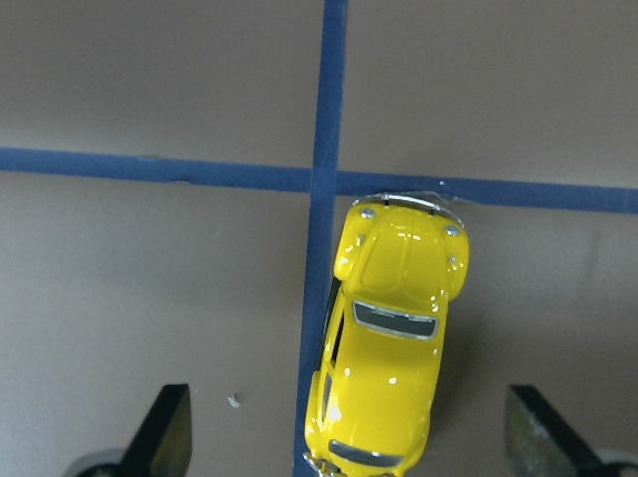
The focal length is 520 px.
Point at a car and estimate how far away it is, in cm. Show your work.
Position in the image: (402, 260)
Opposite edges: (325, 326), (442, 349)
Apparent size = sqrt((442 - 325)^2 + (349 - 326)^2) = 119 px
Real size ≈ 4.3 cm
Depth = focal length * real size / apparent size = 520 * 4.3 / 119 = 18.8 cm
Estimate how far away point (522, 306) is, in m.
0.206
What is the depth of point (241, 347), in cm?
21.7
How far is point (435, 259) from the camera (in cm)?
17.9
